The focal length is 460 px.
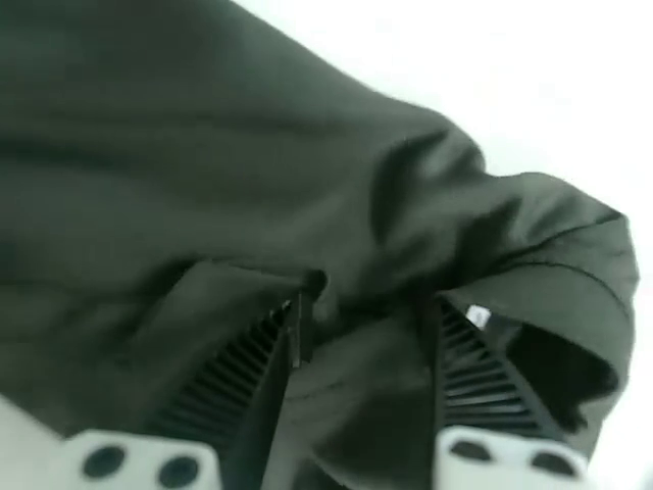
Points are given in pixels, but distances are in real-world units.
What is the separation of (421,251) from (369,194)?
0.02 meters

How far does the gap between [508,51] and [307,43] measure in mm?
63

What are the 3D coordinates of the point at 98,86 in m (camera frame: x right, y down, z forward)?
(-0.062, -0.043, 0.130)

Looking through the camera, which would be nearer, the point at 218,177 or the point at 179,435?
the point at 179,435

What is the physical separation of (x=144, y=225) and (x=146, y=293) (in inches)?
0.84

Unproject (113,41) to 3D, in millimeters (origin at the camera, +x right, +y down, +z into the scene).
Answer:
(-57, -55, 129)

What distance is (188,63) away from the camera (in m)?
0.13

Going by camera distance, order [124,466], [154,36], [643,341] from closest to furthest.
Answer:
[124,466], [154,36], [643,341]

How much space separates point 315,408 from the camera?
5.76 inches

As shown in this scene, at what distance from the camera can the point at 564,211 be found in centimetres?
13.9

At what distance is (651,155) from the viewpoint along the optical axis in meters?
0.15

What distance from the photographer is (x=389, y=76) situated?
0.481 ft

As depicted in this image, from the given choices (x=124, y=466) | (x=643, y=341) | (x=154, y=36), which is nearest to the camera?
(x=124, y=466)

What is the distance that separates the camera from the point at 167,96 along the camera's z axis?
13.2cm

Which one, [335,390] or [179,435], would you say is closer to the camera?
[179,435]

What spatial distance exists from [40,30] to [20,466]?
141 millimetres

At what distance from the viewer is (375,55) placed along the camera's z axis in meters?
0.15

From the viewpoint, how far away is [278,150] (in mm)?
136

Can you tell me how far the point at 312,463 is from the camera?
0.15 meters

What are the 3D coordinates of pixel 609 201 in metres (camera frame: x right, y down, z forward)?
(0.096, -0.012, 0.154)

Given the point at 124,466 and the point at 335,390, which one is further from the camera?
the point at 335,390

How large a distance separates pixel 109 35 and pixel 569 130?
0.467 ft

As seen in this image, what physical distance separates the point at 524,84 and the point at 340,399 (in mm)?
116
